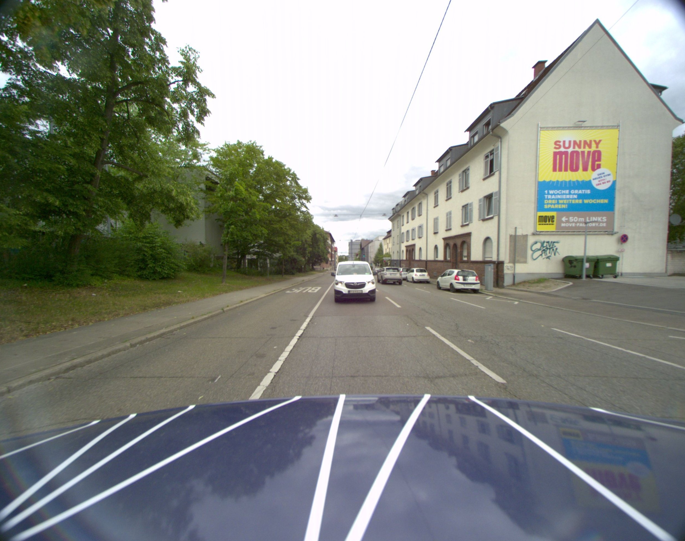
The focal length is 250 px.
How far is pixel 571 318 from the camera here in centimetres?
877

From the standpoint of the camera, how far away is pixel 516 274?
16381mm

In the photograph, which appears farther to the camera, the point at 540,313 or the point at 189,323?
the point at 540,313

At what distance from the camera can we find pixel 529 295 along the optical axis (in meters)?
14.2

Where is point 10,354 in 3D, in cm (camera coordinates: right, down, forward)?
(-604, 152, 458)

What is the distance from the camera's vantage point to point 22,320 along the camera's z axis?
607 centimetres

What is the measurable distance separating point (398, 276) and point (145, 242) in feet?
54.2

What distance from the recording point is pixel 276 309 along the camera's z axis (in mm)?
9843

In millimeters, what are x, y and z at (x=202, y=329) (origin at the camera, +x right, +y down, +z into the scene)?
(-3904, 1638, 7003)

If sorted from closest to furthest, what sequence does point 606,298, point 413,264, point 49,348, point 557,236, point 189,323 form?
point 49,348 → point 189,323 → point 606,298 → point 557,236 → point 413,264

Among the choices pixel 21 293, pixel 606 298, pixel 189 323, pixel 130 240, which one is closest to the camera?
pixel 189 323

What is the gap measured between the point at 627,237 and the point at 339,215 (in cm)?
2452

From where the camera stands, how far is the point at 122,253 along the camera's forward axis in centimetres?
1119

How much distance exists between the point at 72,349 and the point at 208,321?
3023 millimetres

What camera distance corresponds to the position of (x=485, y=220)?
1894cm

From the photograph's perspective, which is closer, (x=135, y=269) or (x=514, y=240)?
(x=135, y=269)

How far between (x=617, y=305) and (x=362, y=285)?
34.1 ft

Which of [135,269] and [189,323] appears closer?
[189,323]

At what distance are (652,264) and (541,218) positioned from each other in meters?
7.88

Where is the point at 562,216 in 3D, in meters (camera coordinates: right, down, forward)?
(14.12, -3.44, 16.02)

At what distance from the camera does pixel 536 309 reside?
1050cm

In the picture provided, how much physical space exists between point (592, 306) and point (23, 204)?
19463 mm

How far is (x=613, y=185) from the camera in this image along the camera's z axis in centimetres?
1587
